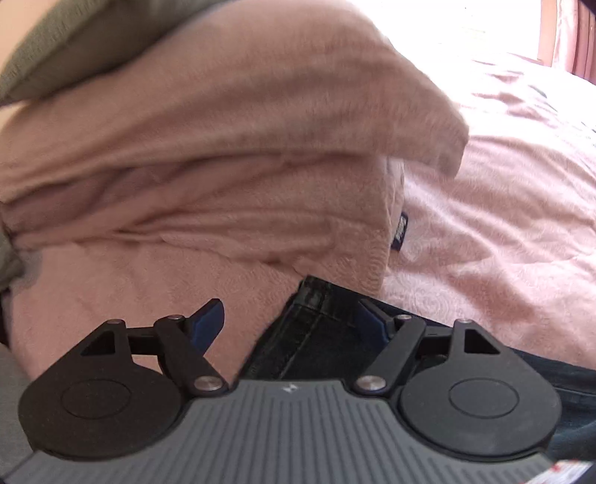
the spot at pixel column 266, row 59 distance to camera:
12.6 centimetres
the jeans located at column 298, row 335 depth from viewpoint:
14.2 centimetres
the spot at pixel column 293, row 123-to-spot at pixel column 102, row 135 depth gap:
2.3 centimetres
the spot at pixel column 270, row 198 distance from viewpoint:
16.8 centimetres
